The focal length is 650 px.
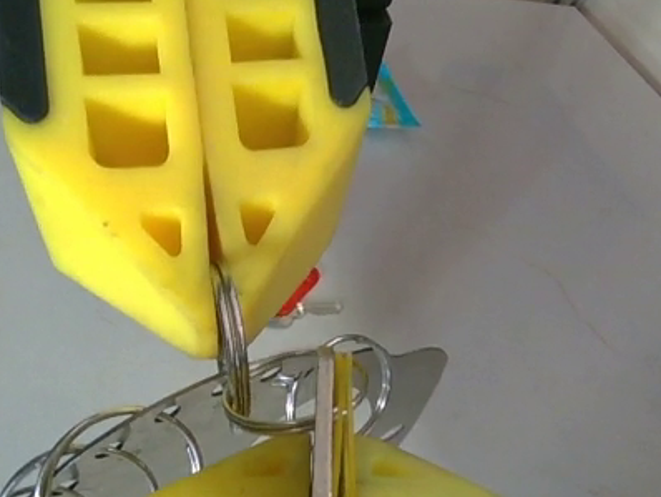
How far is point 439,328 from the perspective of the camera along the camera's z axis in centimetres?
40.3

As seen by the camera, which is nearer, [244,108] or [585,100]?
[244,108]

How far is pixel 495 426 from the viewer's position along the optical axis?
36.5 cm

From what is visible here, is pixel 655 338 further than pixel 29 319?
Yes

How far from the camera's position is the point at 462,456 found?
1.140 feet

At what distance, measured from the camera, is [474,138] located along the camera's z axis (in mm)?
553

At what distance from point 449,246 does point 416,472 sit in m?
0.382

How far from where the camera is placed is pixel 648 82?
754 millimetres

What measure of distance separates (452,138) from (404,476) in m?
0.489

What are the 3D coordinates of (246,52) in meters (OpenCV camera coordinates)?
(-0.012, -0.029, 0.096)

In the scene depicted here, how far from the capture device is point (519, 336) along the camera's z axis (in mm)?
415

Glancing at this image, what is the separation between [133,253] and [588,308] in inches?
16.63

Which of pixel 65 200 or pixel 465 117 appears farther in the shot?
pixel 465 117

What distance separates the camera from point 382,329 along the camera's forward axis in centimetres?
39.0

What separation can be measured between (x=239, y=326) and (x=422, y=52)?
58.8 centimetres

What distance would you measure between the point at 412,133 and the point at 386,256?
14.5 cm

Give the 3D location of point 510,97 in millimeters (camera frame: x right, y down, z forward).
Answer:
(170, -143, 616)

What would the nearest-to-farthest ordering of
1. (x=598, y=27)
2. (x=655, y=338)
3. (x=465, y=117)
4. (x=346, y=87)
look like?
1. (x=346, y=87)
2. (x=655, y=338)
3. (x=465, y=117)
4. (x=598, y=27)

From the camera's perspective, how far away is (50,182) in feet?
0.272

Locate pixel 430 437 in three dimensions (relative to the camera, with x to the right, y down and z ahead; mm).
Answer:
(53, 101, 349)

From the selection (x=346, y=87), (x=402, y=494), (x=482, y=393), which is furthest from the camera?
(x=482, y=393)

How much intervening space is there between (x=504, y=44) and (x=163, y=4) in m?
0.661

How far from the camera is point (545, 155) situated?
56.5 cm
